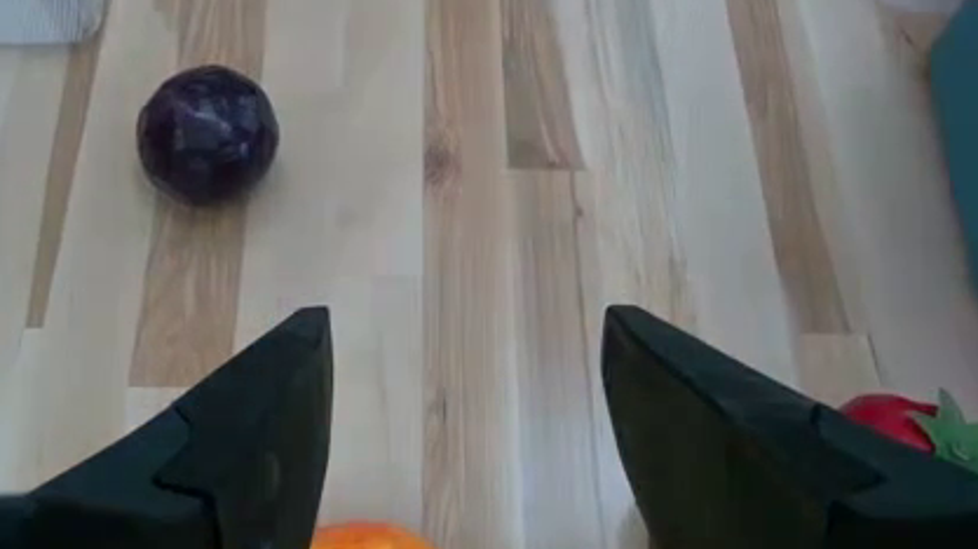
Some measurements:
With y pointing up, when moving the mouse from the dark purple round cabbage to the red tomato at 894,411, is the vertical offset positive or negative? Negative
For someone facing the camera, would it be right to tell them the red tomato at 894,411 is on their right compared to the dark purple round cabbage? No
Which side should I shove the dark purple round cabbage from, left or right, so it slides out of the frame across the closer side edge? Right
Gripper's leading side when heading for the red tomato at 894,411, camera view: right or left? Right
